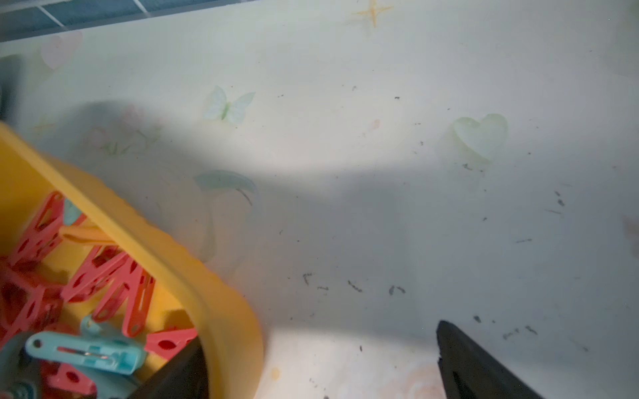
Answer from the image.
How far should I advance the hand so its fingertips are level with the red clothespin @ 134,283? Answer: ~4.9 cm
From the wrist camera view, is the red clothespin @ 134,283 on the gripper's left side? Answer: yes
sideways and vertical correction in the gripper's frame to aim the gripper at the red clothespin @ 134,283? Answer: 12.7 cm to the left and 2.1 cm down
